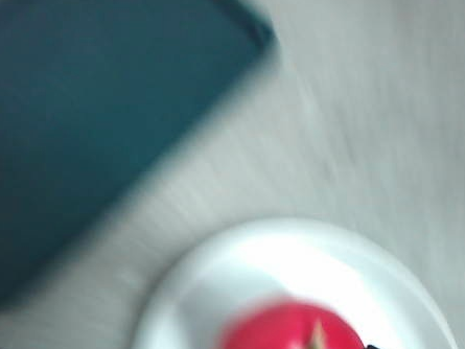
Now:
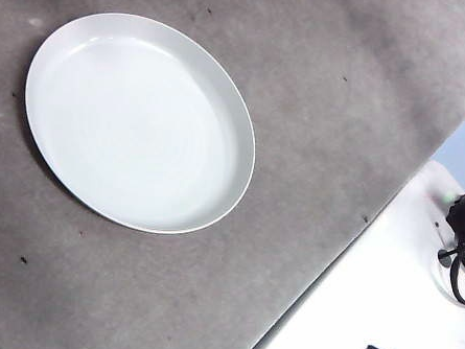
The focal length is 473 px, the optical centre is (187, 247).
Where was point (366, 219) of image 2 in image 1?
out of view
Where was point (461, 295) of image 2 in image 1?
out of view
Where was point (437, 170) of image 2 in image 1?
out of view
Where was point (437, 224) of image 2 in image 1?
out of view
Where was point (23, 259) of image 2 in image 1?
out of view
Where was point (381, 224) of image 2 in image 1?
out of view
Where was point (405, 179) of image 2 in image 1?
out of view
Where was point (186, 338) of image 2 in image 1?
out of view
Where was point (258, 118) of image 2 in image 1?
[454, 299]
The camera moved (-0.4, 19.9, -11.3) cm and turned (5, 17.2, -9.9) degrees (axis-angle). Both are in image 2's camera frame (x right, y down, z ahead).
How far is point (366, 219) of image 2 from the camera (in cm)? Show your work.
In image 1: out of view, so can't triangulate
Estimated depth ≈ 46.3 cm
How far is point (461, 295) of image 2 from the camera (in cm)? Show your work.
In image 1: out of view, so can't triangulate
Estimated depth ≈ 49.2 cm
